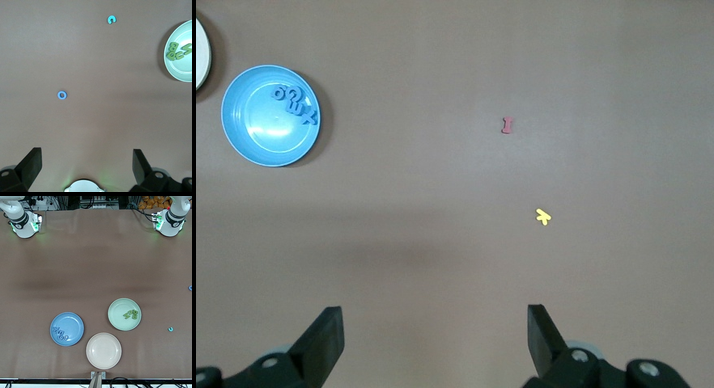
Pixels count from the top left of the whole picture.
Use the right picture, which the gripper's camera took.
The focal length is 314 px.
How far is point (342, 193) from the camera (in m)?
0.655
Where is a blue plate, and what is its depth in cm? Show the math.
Position in the image: (261, 129)
Edges: (271, 64), (271, 166)
Size in the image = 166 − 64 = 102 px
Real size ≈ 20.3 cm
Depth = focal length × real size ÷ size in the image = 314 × 20.3 ÷ 102 = 62.5 cm
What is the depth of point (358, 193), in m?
0.655
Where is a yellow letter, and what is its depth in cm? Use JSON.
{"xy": [542, 215], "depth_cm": 65.1}
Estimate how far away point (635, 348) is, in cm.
67.3
